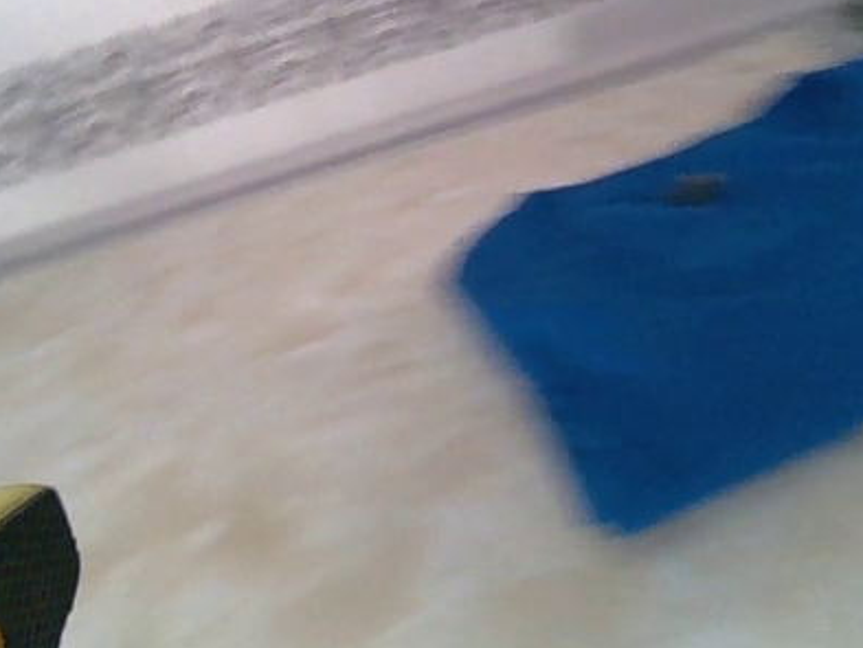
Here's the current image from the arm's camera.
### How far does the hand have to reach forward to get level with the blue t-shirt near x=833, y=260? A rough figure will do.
Around 22 cm.

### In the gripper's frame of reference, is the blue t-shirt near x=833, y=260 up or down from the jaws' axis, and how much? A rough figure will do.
9 cm down.

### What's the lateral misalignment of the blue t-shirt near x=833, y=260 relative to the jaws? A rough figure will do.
14 cm to the right.

